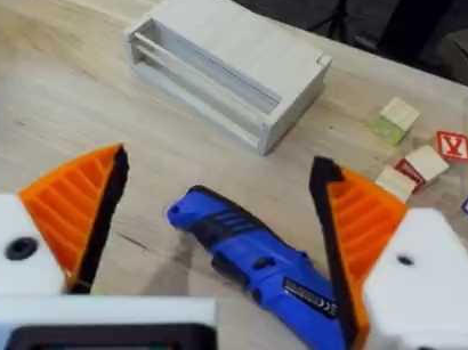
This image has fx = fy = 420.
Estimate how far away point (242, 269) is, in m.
0.322
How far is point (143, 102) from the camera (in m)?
0.445
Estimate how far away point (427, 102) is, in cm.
45.6
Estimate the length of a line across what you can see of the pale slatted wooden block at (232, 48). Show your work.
Actual size: about 12.0 cm
Edge pixels: (193, 109), (255, 14)
Size in pixels = sqrt((255 - 193)^2 + (109 - 14)^2) = 113 px
